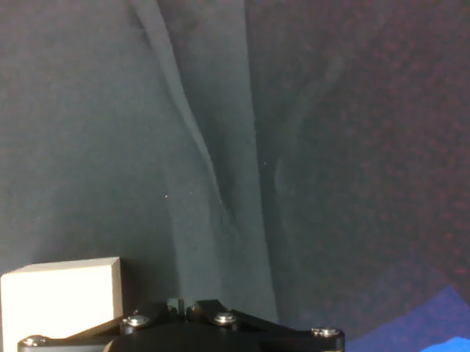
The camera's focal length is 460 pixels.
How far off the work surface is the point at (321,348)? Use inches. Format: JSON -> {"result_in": 8}
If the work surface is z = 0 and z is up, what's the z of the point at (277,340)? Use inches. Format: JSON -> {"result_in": 8}
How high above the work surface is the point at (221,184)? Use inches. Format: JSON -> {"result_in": 0}
